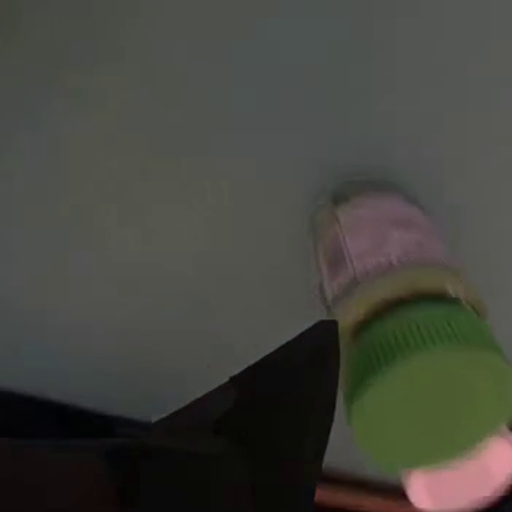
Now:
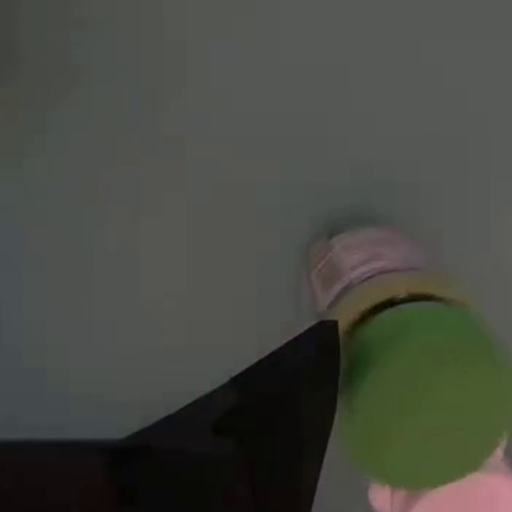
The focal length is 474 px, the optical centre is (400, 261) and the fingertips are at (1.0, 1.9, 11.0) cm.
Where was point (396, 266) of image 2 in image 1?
[405, 260]
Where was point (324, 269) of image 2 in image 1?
[330, 246]
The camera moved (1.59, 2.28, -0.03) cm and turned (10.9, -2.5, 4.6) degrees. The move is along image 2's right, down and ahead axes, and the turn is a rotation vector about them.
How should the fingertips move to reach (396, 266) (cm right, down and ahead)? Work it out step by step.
Same point in image 1: (405, 260)
Lens distortion: small
With the camera's turn undone = (405, 260) rotated by (-10.9, 2.5, -4.6) degrees = (430, 350)
Parallax in y = 350 − 266 = 84 px
Pixels from centre = 350 − 261 = 89 px
Depth = (focal length × move down − pixels from centre × move ahead) ÷ parallax = (474 × 2.28 − 89 × (-0.03)) ÷ 84 = (1080.72 − (-2.67)) ÷ 84 = 1083.39 ÷ 84 = 12.9 cm
Right of the camera = (x − centre x) × depth ÷ focal length = (396 − 400) × 12.9 ÷ 474 = -0.1 cm
Down from the camera = (y − centre y) × depth ÷ focal length = (266 − 261) × 12.9 ÷ 474 = 0.1 cm
Offset = (right, down, depth) − fingertips = (-0.1, 0.1, 12.9) − (1.0, 1.9, 11.0) = (-1.1, -1.8, 1.9) cm
Between the fingers? no
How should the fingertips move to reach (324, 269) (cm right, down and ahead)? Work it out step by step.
Same point in image 1: (330, 246)
Lens distortion: small
With the camera's turn undone = (330, 246) rotated by (-10.9, 2.5, -4.6) degrees = (353, 341)
Parallax in y = 341 − 269 = 72 px
Pixels from centre = 341 − 261 = 80 px
Depth = (focal length × move down − pixels from centre × move ahead) ÷ parallax = (474 × 2.28 − 80 × (-0.03)) ÷ 72 = (1080.72 − (-2.4)) ÷ 72 = 1083.12 ÷ 72 = 15.0 cm
Right of the camera = (x − centre x) × depth ÷ focal length = (324 − 400) × 15.0 ÷ 474 = -2.4 cm
Down from the camera = (y − centre y) × depth ÷ focal length = (269 − 261) × 15.0 ÷ 474 = 0.3 cm
Offset = (right, down, depth) − fingertips = (-2.4, 0.3, 15.0) − (1.0, 1.9, 11.0) = (-3.4, -1.6, 4.0) cm
Between the fingers? no
